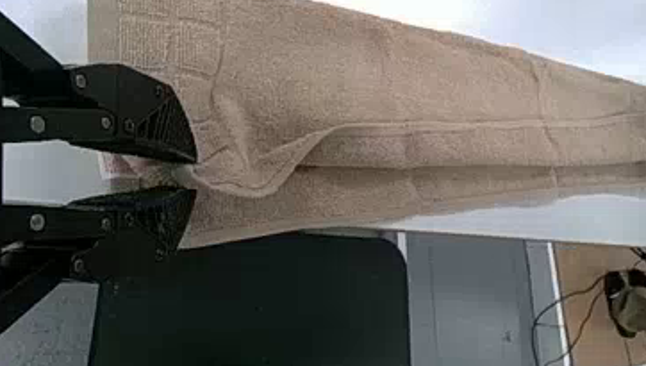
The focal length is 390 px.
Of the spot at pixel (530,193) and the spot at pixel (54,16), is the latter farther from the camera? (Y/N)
N
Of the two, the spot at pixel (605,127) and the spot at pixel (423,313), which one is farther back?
spot at pixel (423,313)
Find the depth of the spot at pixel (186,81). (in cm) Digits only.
23.2
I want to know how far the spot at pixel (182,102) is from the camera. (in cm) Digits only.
23.0
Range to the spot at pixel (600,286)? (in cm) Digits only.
159.7
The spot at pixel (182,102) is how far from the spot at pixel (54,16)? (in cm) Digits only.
8.2
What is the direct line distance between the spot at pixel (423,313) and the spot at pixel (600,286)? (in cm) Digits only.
85.9
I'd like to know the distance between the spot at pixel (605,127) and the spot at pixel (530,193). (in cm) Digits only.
16.7
